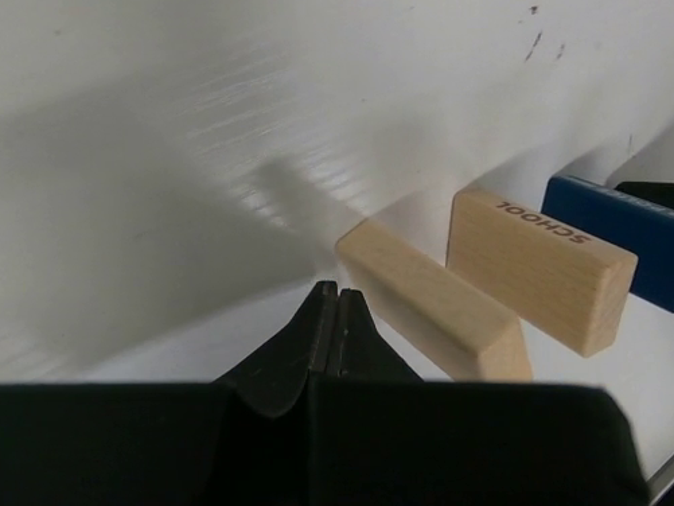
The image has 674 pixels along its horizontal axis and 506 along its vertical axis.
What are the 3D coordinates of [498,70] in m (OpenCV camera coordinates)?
(0.052, -0.058, 0.165)

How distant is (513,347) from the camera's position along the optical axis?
122mm

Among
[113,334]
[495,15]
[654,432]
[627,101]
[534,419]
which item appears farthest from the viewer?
[654,432]

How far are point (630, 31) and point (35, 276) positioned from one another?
8.36 inches

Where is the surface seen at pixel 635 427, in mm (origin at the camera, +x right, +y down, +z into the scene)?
(212, 124, 368)

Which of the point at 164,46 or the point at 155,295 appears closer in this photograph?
the point at 164,46

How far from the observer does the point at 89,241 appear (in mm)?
121

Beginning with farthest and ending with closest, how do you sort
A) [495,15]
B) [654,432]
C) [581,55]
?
[654,432]
[581,55]
[495,15]

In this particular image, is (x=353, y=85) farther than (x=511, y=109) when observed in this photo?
No

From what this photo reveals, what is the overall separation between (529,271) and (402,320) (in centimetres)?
4.2

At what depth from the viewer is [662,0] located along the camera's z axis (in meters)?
0.195

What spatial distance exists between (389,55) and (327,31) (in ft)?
0.067

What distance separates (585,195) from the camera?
0.627ft

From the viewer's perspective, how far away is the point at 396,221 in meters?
0.168

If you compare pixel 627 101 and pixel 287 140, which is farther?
pixel 627 101

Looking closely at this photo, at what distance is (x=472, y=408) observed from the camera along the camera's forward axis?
3.3cm

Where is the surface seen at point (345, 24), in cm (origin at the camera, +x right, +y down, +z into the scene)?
(0.2, -5.8, 13.2)

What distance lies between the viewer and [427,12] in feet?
0.469

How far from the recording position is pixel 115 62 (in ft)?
0.358

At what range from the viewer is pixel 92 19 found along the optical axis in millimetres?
104

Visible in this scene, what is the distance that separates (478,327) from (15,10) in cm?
11.2

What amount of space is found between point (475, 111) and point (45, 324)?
135 millimetres

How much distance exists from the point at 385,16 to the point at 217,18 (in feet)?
0.150
